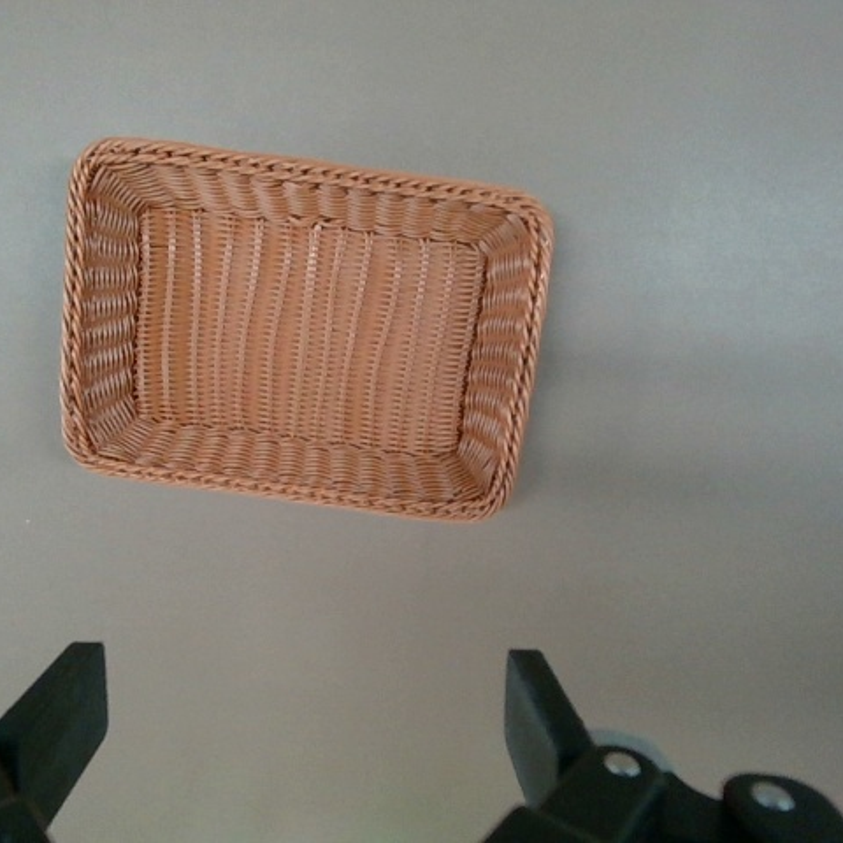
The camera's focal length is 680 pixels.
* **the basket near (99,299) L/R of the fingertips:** left
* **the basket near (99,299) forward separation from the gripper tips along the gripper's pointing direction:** 36.0 centimetres
